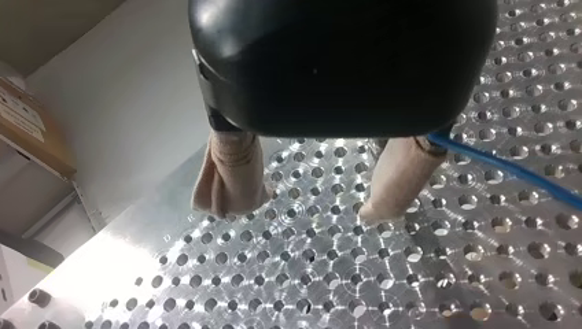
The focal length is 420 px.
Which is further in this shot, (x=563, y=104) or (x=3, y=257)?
(x=3, y=257)

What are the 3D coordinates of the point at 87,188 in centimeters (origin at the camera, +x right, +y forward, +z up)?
(-71.3, 143.2, -3.8)

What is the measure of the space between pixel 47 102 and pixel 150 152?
0.790m

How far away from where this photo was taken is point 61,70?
6.523ft

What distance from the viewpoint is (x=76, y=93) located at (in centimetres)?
180.5

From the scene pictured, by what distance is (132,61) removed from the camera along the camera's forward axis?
179.1cm

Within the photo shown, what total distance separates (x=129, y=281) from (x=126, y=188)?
118.4cm

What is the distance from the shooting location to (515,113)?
239 millimetres

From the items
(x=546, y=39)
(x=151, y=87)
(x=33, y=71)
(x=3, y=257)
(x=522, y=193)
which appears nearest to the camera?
(x=522, y=193)

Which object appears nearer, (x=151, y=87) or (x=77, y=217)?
(x=77, y=217)

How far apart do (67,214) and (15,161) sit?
0.231 metres

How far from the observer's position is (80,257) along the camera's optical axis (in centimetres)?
29.8

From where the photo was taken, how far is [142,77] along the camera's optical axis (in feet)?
5.543

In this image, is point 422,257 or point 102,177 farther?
point 102,177

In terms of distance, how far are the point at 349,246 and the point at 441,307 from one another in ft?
0.185

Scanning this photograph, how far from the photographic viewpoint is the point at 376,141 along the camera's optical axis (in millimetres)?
256

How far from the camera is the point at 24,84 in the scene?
187.1cm

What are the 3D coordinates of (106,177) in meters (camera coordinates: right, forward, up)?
(-0.646, 1.429, 0.000)

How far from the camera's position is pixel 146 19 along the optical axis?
6.427ft

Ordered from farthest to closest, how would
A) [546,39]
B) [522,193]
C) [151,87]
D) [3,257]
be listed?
[151,87], [3,257], [546,39], [522,193]

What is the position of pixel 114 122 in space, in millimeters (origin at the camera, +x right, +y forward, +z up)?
(-685, 1583, 207)

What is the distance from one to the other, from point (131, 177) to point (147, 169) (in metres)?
0.063

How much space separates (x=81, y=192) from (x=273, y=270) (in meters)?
1.391
